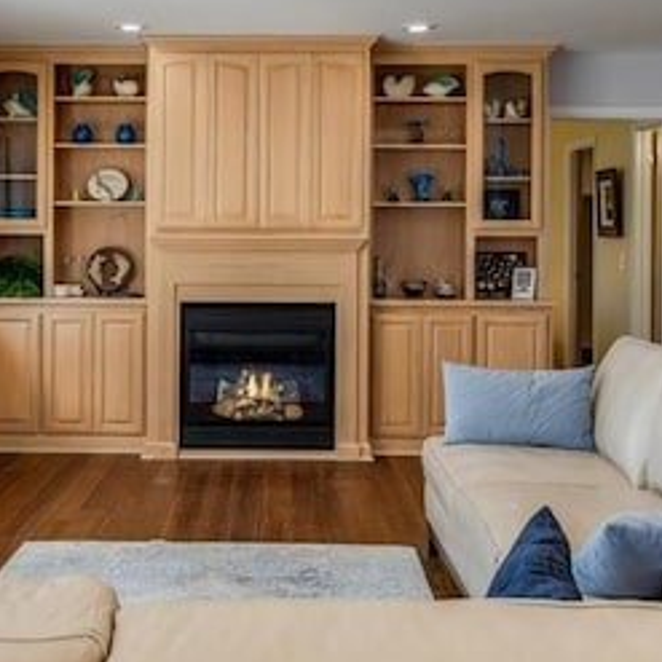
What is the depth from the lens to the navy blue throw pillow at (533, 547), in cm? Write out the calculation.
Edges: (485, 593), (580, 593)
Actual size across the line of sight ≈ 15.3 cm
Size in the image = 580 - 485 = 95 px
Focal length ≈ 870 px
Distance from the camera = focal length * actual size / size in the image = 870 * 15.3 / 95 = 140.1 cm
